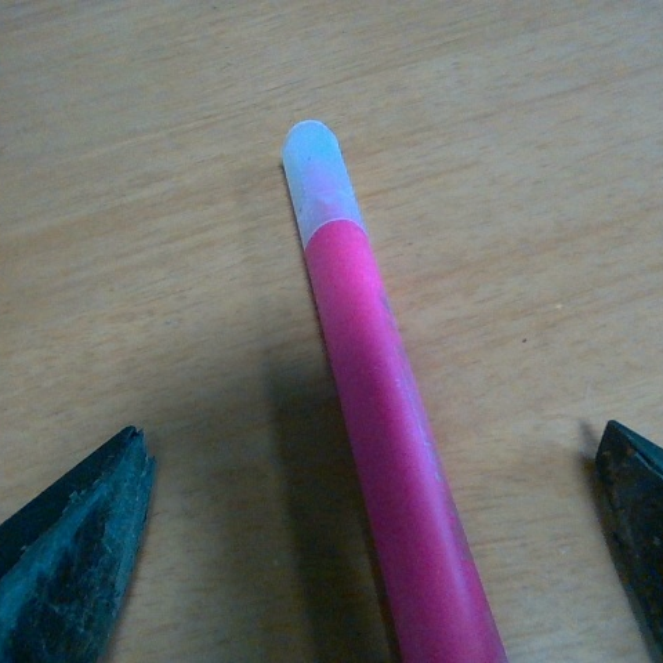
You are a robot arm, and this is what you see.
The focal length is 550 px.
Pointing the fingers straight at the pink marker calls for a shift of 11 millimeters to the right and 10 millimeters down.
